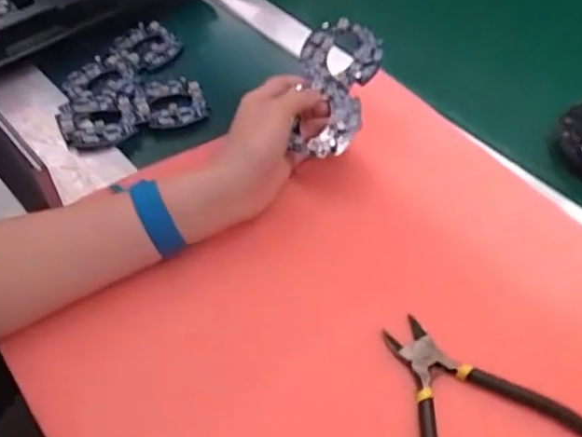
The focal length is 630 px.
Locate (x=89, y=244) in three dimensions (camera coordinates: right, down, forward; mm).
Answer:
(-133, 17, 413)

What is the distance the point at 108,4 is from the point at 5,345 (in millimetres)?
354

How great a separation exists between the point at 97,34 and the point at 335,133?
28.0 centimetres

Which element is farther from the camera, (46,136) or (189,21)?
(189,21)

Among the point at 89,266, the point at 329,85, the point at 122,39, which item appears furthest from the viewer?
the point at 122,39

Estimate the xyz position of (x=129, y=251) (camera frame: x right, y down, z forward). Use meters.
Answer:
(-0.107, 0.022, 0.416)

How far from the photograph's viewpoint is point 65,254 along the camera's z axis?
41.1 centimetres

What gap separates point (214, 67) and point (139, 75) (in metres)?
0.07

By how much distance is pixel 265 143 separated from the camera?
44.3 centimetres

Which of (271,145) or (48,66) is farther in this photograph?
(48,66)

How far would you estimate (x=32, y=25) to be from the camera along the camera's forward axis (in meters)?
0.56

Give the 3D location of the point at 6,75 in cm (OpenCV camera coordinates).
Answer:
(-25.8, -12.9, 56.9)

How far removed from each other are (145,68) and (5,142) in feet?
0.56

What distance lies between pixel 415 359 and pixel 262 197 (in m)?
0.15

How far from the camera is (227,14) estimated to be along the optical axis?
67.0 cm

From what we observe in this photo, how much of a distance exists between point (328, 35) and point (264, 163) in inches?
5.83

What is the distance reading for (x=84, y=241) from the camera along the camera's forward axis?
412mm

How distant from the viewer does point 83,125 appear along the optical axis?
527 mm

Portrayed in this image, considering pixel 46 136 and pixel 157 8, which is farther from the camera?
pixel 157 8

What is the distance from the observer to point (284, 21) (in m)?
0.69

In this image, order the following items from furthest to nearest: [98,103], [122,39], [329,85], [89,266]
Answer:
1. [122,39]
2. [98,103]
3. [329,85]
4. [89,266]

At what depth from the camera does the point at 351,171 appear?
0.51 meters

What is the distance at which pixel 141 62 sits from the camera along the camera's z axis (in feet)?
1.95
